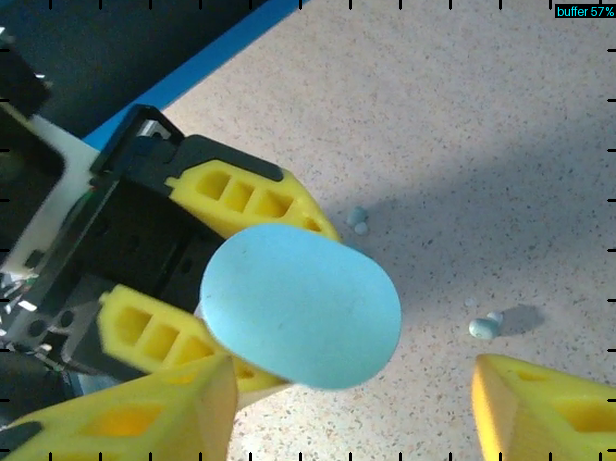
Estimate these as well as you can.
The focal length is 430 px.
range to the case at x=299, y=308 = 4.6 inches
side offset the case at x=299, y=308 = left 0.6 inches
